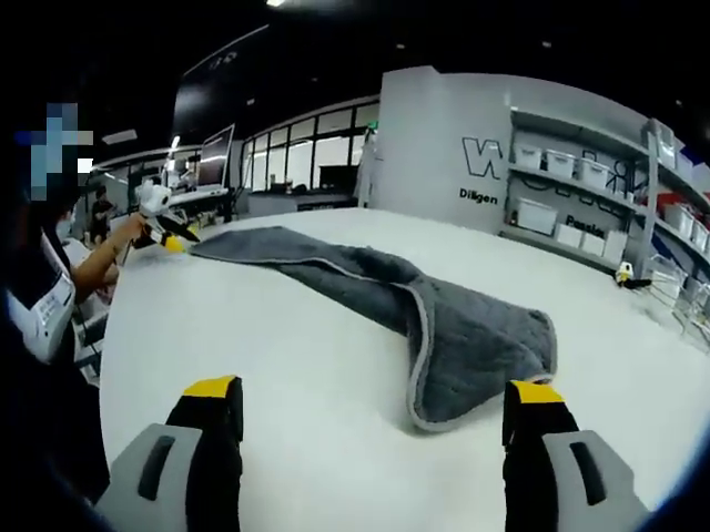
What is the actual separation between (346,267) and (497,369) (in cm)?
26.5

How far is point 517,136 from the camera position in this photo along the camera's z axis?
183.0 cm

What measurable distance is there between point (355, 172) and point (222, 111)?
413.9 centimetres

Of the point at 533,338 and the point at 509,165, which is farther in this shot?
the point at 509,165

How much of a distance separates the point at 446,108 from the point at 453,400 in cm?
303.1

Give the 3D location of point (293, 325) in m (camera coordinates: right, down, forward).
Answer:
(-0.082, 0.054, 0.247)

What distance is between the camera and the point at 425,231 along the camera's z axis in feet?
2.681

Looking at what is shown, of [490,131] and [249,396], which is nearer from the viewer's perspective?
[249,396]

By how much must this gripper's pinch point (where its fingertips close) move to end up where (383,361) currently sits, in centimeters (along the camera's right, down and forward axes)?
(0.3, 2.3, 7.8)

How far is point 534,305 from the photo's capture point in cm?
32.7

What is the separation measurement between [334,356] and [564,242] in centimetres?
218.4

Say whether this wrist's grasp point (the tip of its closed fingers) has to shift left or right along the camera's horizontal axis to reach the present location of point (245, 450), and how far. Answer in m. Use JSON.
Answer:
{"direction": "left", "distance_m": 0.090}

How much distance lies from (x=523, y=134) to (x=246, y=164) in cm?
691.8

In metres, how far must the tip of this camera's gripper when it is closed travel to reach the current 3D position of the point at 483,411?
0.098

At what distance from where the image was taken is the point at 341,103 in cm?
339.8

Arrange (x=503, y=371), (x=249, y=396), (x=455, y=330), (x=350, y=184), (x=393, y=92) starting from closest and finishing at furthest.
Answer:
(x=249, y=396) < (x=503, y=371) < (x=455, y=330) < (x=393, y=92) < (x=350, y=184)

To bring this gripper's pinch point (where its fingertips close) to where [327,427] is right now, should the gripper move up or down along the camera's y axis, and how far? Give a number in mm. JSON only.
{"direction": "down", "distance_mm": 48}

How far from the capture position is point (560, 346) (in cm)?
22.0

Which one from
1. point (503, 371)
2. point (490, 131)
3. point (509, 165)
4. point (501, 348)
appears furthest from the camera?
point (490, 131)

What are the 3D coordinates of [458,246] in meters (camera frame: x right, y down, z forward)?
(0.266, -0.087, 0.648)

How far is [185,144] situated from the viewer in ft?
14.149

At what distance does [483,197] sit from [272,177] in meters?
2.758

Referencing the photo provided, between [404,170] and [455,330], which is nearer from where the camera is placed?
[455,330]

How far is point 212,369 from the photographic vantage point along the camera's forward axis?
0.164 m

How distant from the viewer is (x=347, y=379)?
18.2 centimetres

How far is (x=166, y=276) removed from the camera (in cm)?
31.7

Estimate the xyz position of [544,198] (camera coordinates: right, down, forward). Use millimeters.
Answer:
(1877, -826, 1885)
